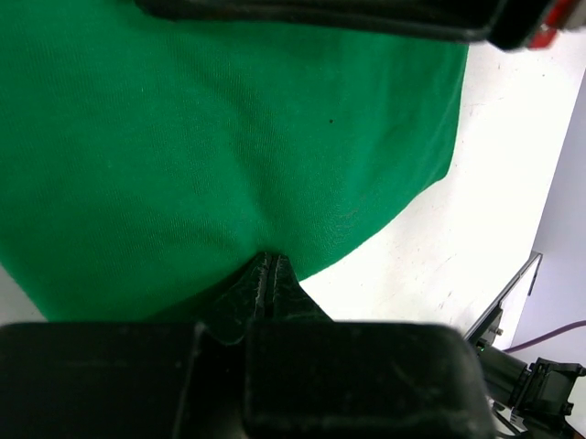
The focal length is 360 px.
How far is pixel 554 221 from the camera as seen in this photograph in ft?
1.999

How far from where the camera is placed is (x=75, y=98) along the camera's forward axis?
85mm

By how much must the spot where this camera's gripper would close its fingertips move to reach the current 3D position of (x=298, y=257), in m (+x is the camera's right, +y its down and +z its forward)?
(0.011, -0.001, 0.011)

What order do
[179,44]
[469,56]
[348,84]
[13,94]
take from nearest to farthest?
[13,94], [179,44], [348,84], [469,56]

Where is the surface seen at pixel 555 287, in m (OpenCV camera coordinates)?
(0.495, 0.119, 0.654)

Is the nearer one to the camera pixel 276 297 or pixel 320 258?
pixel 276 297

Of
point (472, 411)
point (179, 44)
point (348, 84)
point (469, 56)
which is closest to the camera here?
point (472, 411)

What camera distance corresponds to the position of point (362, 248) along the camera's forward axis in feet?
0.694

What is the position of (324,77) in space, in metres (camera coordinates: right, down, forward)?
(0.015, -0.056, 0.138)

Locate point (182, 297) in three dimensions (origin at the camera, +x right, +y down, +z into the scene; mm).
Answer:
(-35, 26, 123)

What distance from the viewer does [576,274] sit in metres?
0.620

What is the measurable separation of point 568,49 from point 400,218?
33.6cm

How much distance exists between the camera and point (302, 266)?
6.47 inches

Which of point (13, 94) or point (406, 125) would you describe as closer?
point (13, 94)

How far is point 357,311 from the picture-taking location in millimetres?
232

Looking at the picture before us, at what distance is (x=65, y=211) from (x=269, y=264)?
0.067 metres

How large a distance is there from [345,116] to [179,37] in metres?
0.079

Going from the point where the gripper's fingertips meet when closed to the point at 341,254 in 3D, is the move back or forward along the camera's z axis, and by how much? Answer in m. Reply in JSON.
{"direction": "forward", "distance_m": 0.033}

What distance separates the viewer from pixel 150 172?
0.103 metres

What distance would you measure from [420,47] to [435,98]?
0.104 ft

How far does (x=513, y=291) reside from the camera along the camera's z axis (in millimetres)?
577

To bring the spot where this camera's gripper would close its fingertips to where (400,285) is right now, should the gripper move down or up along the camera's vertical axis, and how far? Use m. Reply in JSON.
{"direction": "down", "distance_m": 0.030}

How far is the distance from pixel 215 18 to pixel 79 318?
3.47 inches

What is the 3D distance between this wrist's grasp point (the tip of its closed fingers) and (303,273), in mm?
23

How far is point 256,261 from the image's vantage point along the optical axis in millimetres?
134

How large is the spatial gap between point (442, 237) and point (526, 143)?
7.31 inches
